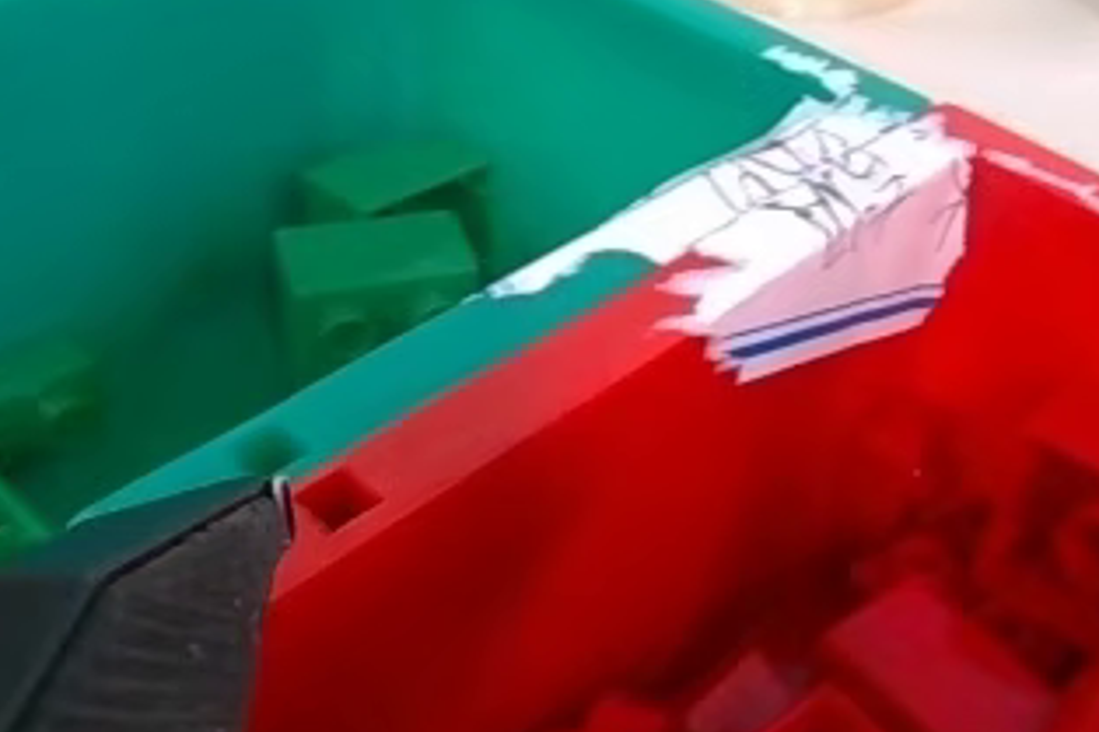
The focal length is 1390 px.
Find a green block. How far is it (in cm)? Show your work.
Location: (362, 281)
Edges: (281, 305), (479, 277)
Span in the image = √((479 - 281)² + (305 - 277)²) = 200 px
True span ≈ 3.4 cm
Depth = focal length × true span / span in the image = 1390 × 3.4 / 200 = 23.6 cm
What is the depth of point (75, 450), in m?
0.238
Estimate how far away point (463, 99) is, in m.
0.273
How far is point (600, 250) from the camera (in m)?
0.173
